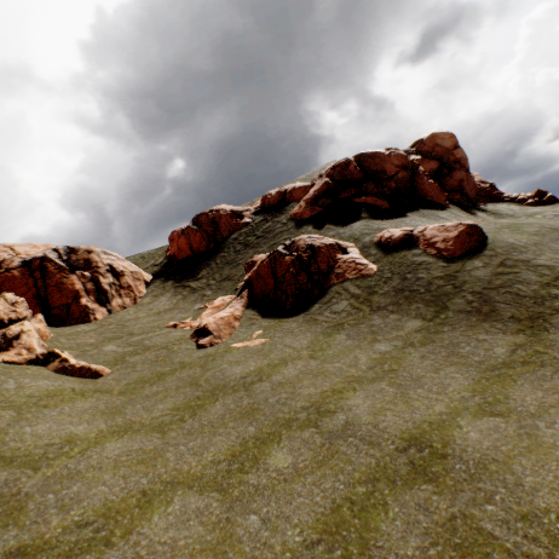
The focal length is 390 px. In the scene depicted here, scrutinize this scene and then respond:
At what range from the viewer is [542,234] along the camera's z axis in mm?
19383

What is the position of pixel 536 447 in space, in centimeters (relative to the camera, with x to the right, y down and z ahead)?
(535, 350, 838)

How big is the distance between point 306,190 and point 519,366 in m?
21.6

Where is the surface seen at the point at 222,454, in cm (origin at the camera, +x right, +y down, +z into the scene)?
(-145, 435, 960)

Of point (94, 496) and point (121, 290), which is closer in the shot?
point (94, 496)

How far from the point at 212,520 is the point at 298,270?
14050mm

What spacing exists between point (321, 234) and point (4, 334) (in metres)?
17.4

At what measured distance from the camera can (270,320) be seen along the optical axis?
18.8 metres

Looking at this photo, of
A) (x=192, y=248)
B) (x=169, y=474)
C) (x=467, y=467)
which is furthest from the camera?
(x=192, y=248)

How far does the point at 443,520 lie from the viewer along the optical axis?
7011 millimetres

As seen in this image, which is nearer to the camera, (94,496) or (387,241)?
(94,496)

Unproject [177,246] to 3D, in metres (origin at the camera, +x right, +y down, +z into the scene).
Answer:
(-9.01, -2.92, 33.53)

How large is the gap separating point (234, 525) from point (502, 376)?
8471 millimetres

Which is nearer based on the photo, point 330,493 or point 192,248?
point 330,493

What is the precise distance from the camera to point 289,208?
30.2 meters

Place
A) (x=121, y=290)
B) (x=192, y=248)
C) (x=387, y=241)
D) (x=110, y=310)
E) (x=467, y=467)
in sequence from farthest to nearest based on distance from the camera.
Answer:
(x=192, y=248)
(x=121, y=290)
(x=110, y=310)
(x=387, y=241)
(x=467, y=467)

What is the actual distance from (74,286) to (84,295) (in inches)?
37.5

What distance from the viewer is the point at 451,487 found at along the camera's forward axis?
7612mm

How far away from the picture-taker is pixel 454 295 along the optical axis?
15.8 metres

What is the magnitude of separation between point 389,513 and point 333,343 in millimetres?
8219

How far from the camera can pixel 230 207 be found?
3331cm

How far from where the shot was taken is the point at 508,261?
54.5ft

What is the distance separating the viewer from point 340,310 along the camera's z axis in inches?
696
